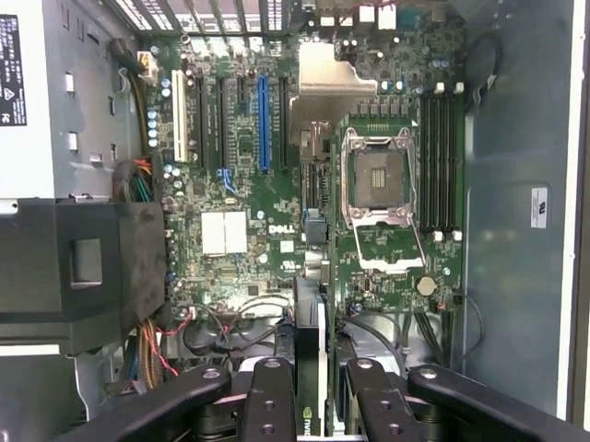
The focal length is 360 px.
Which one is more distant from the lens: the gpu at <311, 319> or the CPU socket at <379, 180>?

CPU socket

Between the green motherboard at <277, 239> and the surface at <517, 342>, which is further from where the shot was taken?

green motherboard at <277, 239>

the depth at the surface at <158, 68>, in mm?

350

